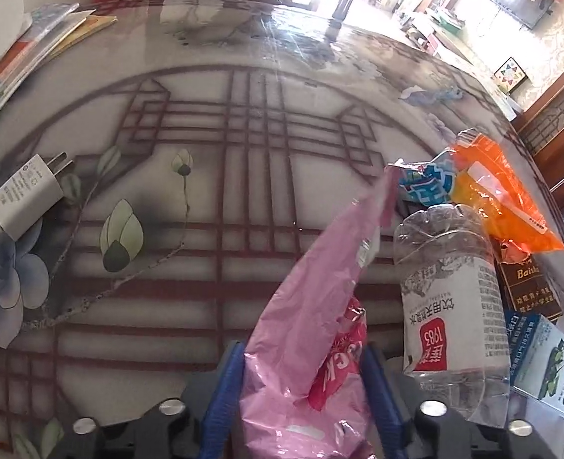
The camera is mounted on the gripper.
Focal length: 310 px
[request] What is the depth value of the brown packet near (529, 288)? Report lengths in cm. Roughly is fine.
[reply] 17
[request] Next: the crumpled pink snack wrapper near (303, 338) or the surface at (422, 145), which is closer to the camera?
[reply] crumpled pink snack wrapper near (303, 338)
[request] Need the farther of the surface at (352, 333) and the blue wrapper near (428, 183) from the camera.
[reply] blue wrapper near (428, 183)
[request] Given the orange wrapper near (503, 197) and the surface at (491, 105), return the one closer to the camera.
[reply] orange wrapper near (503, 197)
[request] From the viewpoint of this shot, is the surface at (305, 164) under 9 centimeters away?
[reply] No
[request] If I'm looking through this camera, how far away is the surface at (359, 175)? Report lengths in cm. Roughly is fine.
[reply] 22
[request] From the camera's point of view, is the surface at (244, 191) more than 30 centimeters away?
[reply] No
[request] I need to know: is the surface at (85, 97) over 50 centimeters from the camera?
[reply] No
